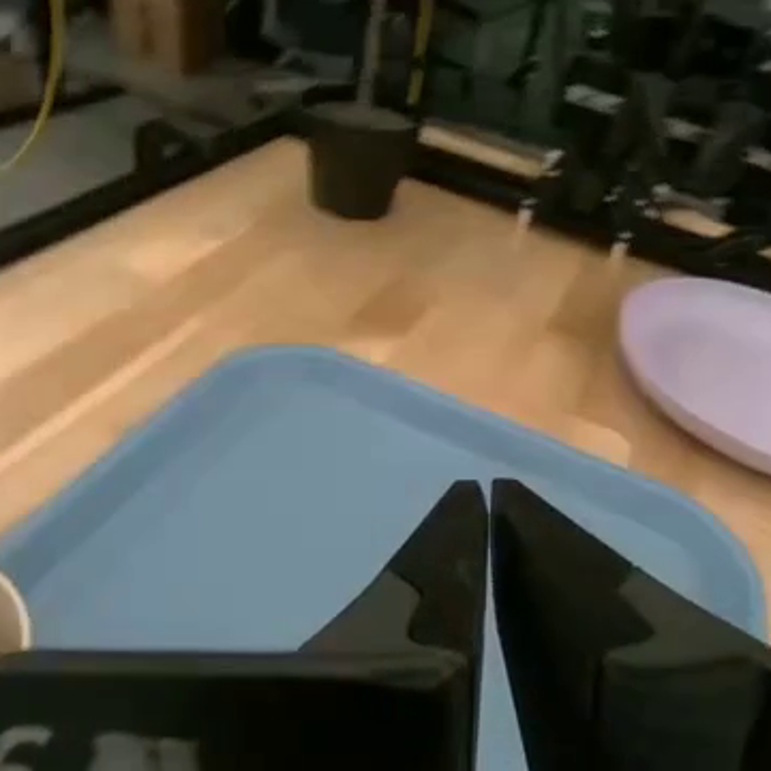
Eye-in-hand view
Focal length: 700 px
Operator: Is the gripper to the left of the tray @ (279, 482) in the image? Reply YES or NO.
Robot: NO
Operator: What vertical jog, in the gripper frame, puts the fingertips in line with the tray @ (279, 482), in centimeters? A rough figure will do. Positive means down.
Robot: 13
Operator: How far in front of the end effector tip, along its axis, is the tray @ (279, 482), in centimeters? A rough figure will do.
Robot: 26
